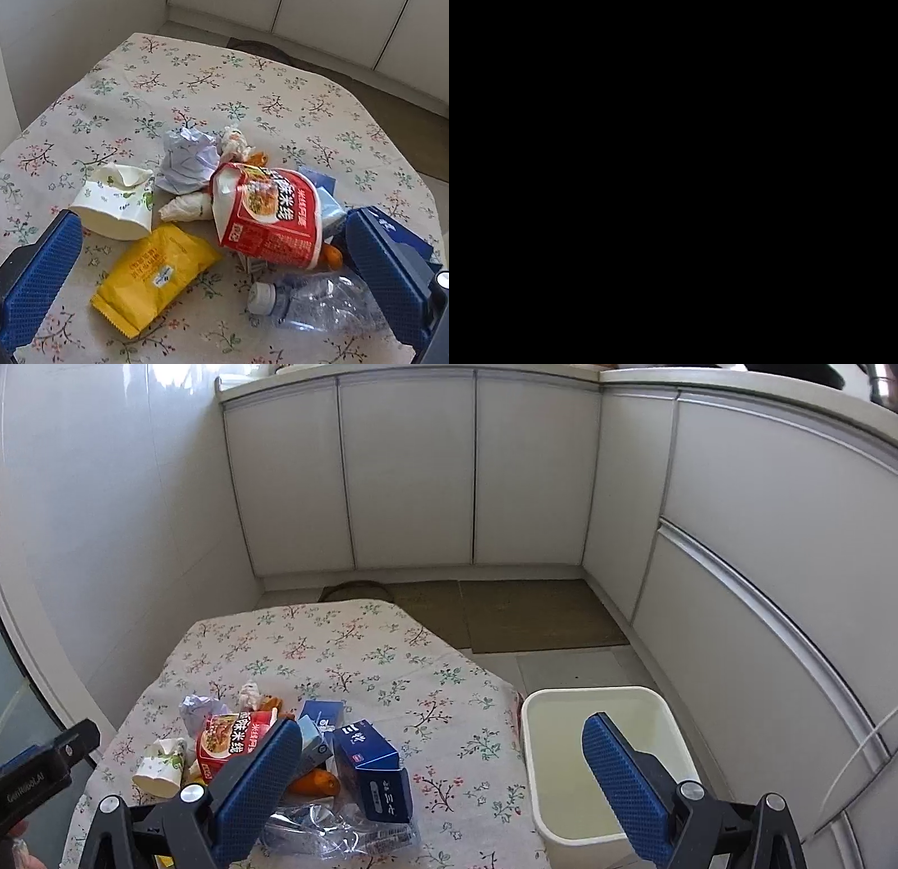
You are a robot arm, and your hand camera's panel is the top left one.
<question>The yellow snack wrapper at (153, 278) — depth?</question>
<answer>29.9 centimeters, roughly.</answer>
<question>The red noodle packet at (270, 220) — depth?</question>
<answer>27.7 centimeters, roughly.</answer>
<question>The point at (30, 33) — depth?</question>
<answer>46.1 centimeters, roughly.</answer>
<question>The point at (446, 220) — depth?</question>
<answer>76.0 centimeters, roughly.</answer>
